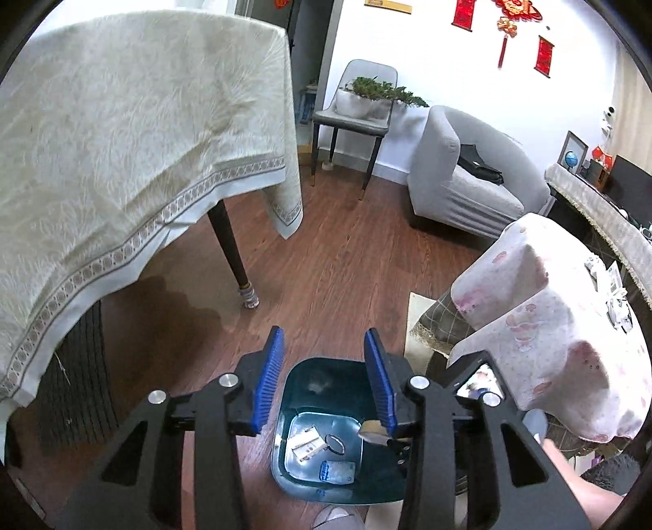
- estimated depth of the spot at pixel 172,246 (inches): 34.9
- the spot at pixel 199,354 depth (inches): 23.9
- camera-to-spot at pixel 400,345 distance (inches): 28.9
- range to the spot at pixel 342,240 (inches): 42.4
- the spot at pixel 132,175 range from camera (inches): 6.9
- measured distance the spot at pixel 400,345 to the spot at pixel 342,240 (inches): 20.6
